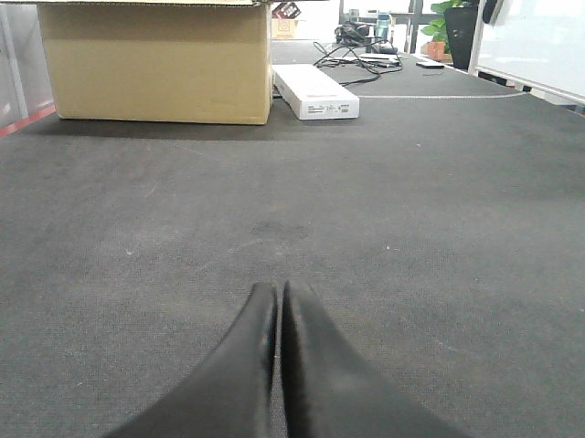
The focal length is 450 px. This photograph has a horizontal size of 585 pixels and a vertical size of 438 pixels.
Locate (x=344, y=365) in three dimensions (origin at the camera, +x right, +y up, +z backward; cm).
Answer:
(1.0, -2.9, -7.9)

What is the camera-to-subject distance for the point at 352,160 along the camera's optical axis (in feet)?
2.542

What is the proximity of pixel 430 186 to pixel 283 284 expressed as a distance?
336 millimetres

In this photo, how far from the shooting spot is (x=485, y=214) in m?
0.578

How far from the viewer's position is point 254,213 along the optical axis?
0.576m

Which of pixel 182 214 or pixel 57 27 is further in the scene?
pixel 57 27

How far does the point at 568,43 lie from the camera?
121.5 centimetres

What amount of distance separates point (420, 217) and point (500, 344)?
0.230m

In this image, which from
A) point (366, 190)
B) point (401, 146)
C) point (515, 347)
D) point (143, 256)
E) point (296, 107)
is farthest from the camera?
point (296, 107)

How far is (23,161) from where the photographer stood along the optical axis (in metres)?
0.746

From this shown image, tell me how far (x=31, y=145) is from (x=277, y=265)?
606 millimetres

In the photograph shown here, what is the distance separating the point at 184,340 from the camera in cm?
35.8

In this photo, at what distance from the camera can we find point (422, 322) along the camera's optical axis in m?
0.383

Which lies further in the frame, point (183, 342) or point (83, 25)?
point (83, 25)

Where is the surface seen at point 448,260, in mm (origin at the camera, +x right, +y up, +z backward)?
(171, -64, -474)

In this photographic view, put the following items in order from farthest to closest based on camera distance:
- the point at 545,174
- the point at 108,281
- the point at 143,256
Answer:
the point at 545,174 > the point at 143,256 > the point at 108,281

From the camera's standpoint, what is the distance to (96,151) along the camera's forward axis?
2.617ft

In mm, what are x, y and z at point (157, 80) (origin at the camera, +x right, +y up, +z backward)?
(-264, 249, -947)

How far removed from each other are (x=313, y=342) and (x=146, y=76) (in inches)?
37.39

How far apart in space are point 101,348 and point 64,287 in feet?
0.332

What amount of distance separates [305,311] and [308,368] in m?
0.022

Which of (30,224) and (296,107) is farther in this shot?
(296,107)

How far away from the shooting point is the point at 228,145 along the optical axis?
2.769ft
